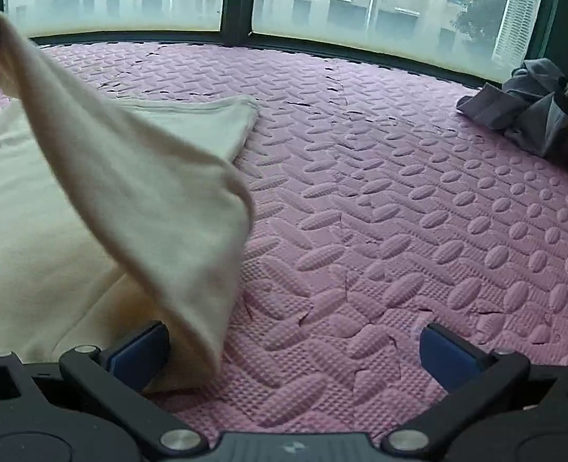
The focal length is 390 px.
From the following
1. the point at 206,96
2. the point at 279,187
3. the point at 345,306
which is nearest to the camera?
the point at 345,306

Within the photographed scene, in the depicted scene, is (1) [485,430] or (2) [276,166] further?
(2) [276,166]

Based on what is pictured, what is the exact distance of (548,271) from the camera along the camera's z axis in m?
0.226

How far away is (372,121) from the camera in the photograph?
40.4 centimetres

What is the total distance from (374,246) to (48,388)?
0.195 m

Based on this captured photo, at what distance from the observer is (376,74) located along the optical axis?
1.897 ft

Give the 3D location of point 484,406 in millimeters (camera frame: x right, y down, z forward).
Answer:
(38, 33, 61)

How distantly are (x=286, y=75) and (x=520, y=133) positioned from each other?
12.67 inches

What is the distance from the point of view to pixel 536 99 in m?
0.407

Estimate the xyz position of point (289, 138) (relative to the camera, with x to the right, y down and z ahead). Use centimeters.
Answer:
(0.5, -8.2, 33.9)

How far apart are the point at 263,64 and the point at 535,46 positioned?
0.553 metres

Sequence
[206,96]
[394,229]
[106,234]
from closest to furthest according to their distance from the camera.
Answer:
[106,234]
[394,229]
[206,96]

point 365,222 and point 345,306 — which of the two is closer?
point 345,306

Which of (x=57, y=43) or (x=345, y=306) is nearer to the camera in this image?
(x=345, y=306)

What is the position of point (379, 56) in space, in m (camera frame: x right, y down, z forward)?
(0.179, -0.333, 0.668)

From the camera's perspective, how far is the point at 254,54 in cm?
58.5

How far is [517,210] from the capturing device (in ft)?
0.937

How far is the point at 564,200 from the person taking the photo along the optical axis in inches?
12.43

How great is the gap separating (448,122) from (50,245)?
44.3cm

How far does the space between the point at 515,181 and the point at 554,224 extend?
0.236 feet

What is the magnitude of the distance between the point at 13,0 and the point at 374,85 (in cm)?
83.4

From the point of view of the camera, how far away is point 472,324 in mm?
185

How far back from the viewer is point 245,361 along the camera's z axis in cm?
15.7
